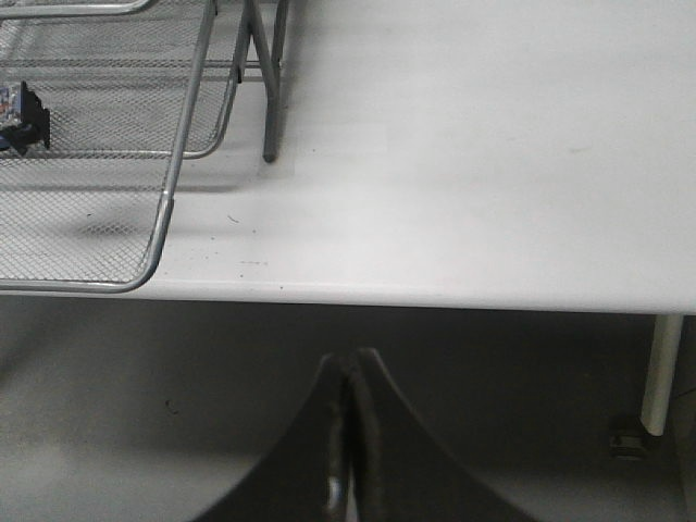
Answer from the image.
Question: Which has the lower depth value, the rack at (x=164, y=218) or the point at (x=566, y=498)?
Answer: rack at (x=164, y=218)

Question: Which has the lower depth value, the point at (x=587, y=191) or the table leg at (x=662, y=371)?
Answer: point at (x=587, y=191)

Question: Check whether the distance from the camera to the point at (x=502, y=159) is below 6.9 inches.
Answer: Nope.

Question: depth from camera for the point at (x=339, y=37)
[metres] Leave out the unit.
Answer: 0.492

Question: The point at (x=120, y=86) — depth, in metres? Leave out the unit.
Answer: 0.478

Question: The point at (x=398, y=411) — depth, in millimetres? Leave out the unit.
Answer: 86

